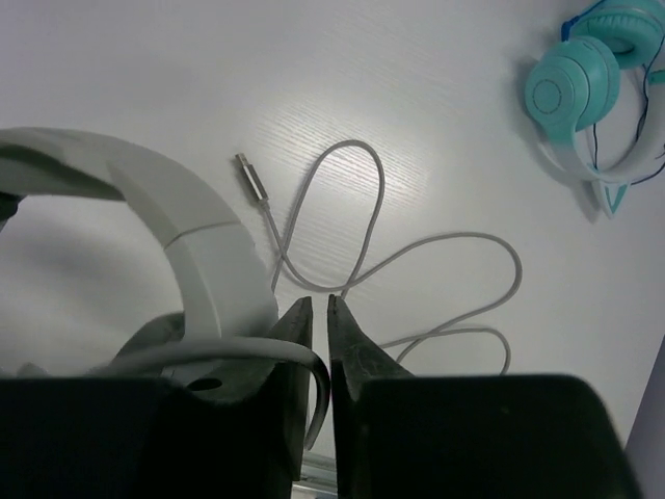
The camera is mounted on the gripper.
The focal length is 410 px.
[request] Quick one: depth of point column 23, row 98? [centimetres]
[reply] The camera is 32.4 centimetres from point column 23, row 98.
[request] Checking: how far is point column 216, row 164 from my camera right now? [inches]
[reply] I'd estimate 14.4 inches.
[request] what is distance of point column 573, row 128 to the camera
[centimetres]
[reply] 40.6 centimetres.
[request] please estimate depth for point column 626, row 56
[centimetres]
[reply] Maybe 43.1 centimetres.
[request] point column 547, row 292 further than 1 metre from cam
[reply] No
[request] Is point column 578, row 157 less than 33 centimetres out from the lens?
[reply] No
